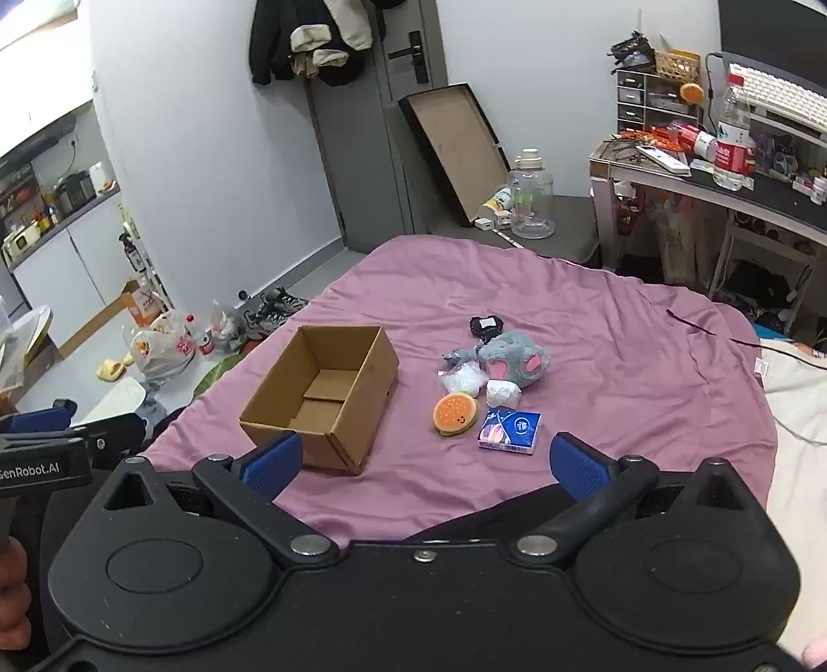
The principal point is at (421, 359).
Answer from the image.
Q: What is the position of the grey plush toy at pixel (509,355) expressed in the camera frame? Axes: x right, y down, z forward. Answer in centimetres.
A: (11.1, 2.0, 49.5)
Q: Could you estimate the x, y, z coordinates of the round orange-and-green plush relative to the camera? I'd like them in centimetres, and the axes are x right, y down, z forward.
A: (3.8, 9.3, 47.7)
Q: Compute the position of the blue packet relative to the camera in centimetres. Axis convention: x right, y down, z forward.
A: (10.3, 10.8, 45.0)
